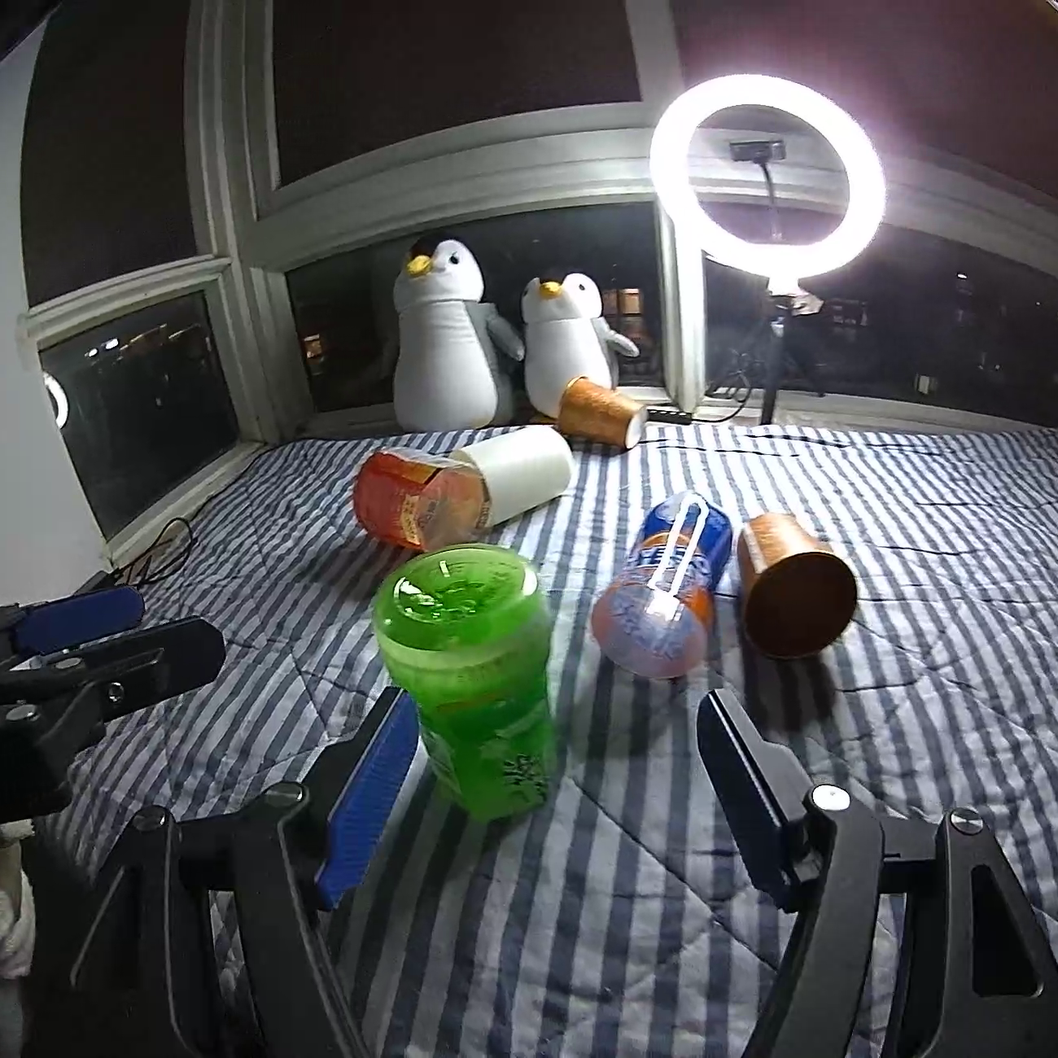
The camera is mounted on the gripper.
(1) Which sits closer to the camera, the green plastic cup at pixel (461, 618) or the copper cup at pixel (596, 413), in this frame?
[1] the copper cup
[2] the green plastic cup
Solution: [2]
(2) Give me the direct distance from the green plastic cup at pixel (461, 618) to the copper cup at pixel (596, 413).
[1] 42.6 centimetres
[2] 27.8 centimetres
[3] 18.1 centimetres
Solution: [1]
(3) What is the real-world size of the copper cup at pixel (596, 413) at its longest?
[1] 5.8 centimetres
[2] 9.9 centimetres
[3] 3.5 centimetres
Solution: [2]
